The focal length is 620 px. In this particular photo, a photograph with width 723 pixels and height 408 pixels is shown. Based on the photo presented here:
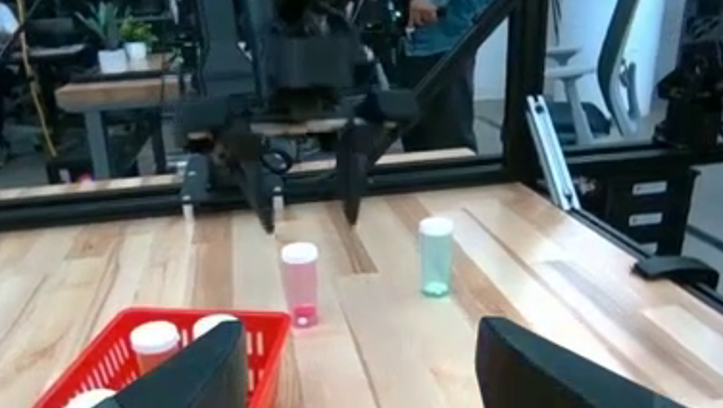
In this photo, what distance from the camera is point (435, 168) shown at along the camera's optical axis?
85.1 centimetres

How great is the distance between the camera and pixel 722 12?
785mm

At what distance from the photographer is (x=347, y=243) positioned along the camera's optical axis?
0.640 meters

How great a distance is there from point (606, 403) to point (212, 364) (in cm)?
5.0

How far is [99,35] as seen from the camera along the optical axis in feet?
8.110

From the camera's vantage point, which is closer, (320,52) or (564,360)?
(564,360)

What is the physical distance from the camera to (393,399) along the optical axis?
395 millimetres

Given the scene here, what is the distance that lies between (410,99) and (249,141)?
0.136m

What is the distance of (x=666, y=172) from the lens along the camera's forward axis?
877 millimetres

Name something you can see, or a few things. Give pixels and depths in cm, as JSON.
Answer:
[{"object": "pink-tinted bottle", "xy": [300, 287], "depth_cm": 47.0}]

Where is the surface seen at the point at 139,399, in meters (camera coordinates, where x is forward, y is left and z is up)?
(0.072, 0.027, -0.024)

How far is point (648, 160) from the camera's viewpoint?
0.865 m

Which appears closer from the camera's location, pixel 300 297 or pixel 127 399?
pixel 127 399

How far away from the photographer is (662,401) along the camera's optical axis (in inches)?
2.91

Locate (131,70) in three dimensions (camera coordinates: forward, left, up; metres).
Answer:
(2.318, 0.872, 0.504)

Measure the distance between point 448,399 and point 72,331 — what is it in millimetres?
301

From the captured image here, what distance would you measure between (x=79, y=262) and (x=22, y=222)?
16.7cm

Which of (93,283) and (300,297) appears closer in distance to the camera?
(300,297)
